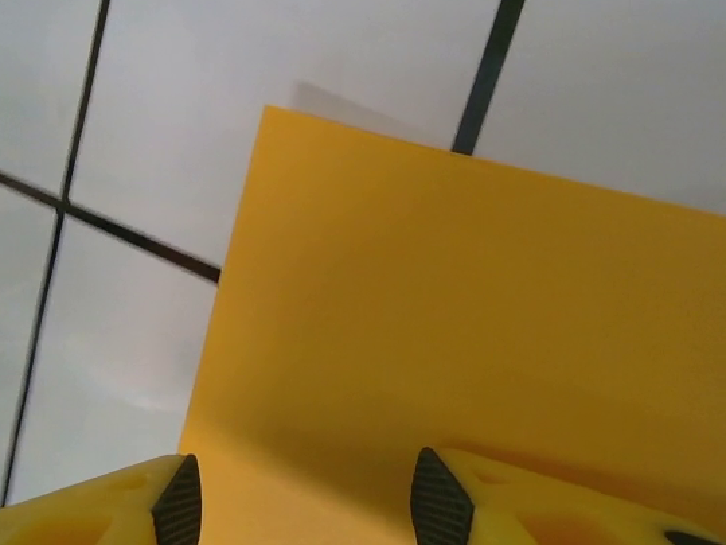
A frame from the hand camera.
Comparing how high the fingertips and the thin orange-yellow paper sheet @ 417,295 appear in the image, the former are lower.
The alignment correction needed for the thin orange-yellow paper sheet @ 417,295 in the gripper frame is 1.8 cm to the right and 3.0 cm up.
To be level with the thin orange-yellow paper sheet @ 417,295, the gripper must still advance 1.3 cm.
